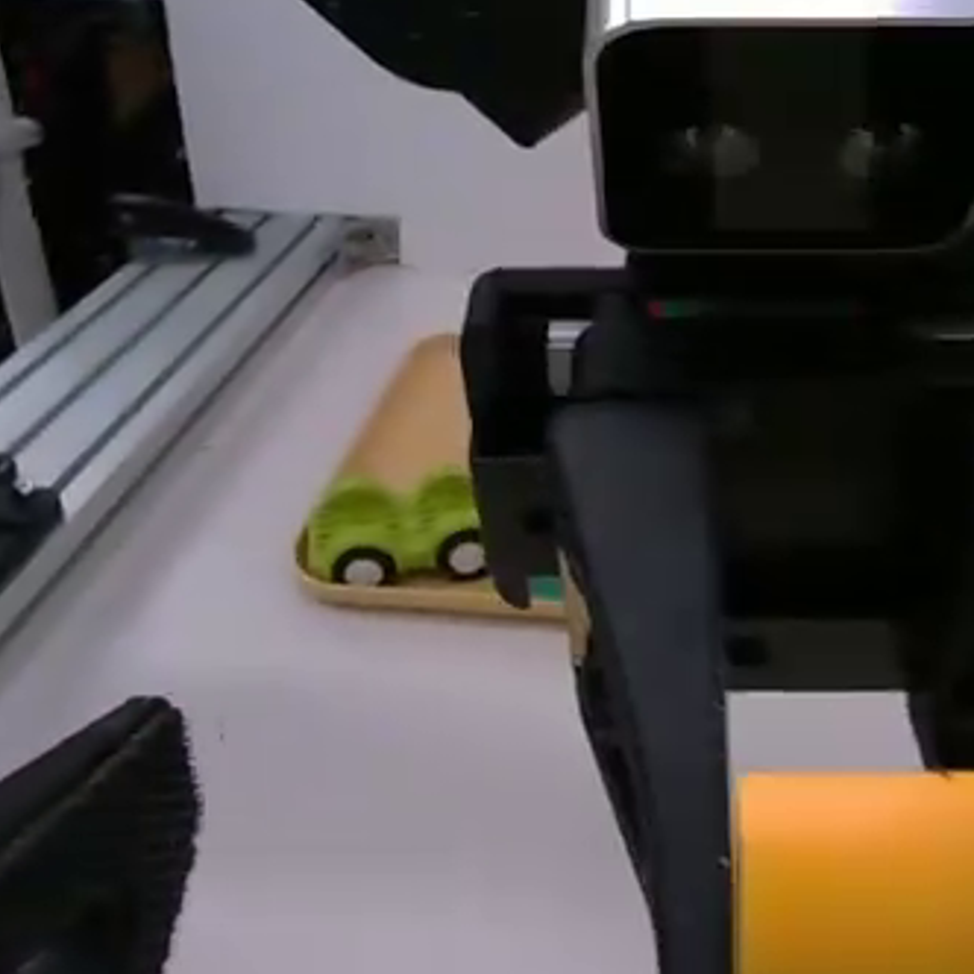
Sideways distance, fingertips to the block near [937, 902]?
right: 2.1 cm
